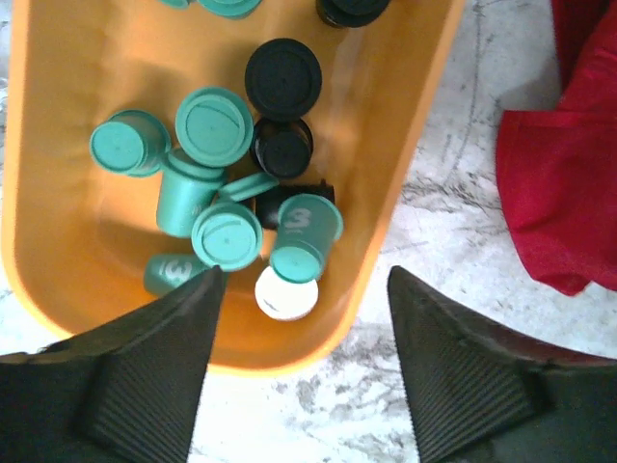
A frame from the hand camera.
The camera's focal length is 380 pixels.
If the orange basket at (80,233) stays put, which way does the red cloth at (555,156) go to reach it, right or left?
Left.
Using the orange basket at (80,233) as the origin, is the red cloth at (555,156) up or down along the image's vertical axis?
Up.
